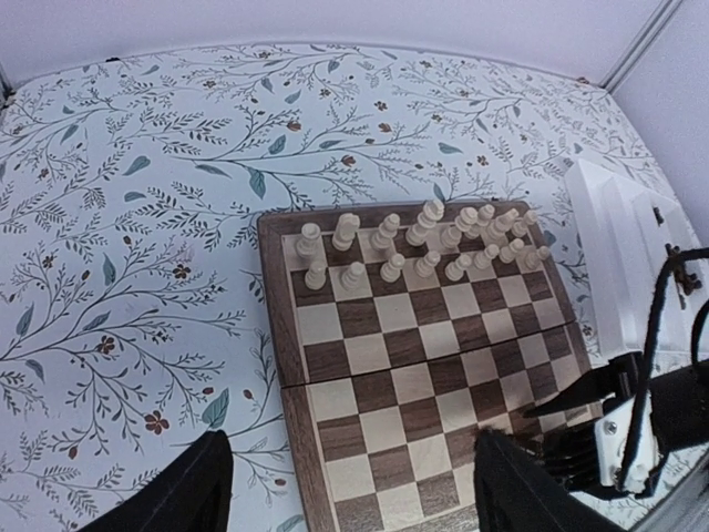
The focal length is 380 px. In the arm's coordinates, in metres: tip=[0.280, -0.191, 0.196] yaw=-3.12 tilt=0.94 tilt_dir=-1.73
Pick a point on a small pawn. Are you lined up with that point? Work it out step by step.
Small pawn: pixel (424, 266)
Where the gripper would land if lowered straight down: (299, 444)
Gap right in the picture ≈ 0.096 m
Gap up in the picture ≈ 0.139 m
Picture right, in the arm's axes = (cos(yaw), sin(yaw)) = (cos(-3.12), sin(-3.12)) = (-1.000, -0.022)
Picture up, in the arm's axes = (-sin(yaw), cos(yaw)) = (0.022, -1.000)
Move = gap right × picture right + gap up × picture up = 0.096 × (-1.000, -0.022) + 0.139 × (0.022, -1.000) = (-0.093, -0.141) m
Target = tip + move = (0.280, -0.191) + (-0.093, -0.141) = (0.187, -0.332) m
Distance to move = √((-0.093)² + (-0.141)²) = 0.169 m
Lined up (within 0.02 m)? 0.169 ≥ 0.02, so no
